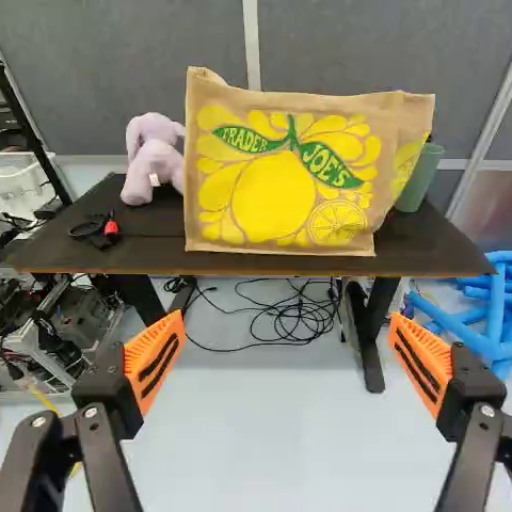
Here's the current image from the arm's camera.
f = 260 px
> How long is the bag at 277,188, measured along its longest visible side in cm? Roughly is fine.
45
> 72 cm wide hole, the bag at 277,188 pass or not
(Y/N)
Y
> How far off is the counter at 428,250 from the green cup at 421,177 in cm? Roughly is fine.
20
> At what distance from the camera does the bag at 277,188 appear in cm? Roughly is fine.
53
